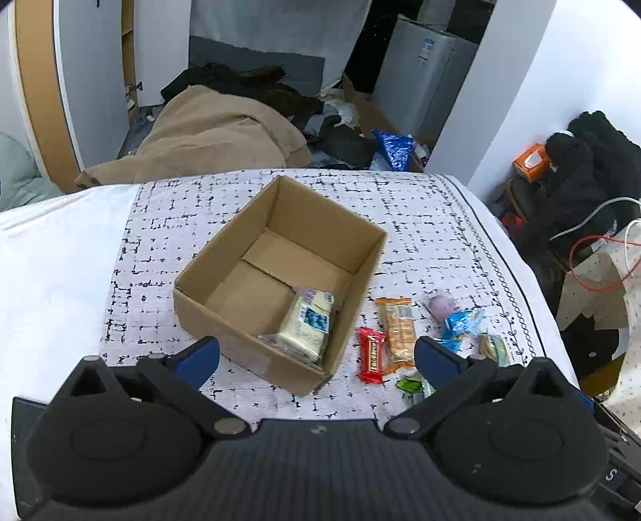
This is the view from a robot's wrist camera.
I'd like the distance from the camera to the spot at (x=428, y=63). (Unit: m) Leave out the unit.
1.046
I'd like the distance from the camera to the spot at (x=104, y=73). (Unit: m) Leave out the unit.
0.729
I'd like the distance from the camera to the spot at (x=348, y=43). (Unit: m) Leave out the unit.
1.497
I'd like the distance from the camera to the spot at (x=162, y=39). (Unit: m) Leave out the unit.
1.078
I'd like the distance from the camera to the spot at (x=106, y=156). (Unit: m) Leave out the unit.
0.906
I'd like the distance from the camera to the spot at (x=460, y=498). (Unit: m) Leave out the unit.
0.036
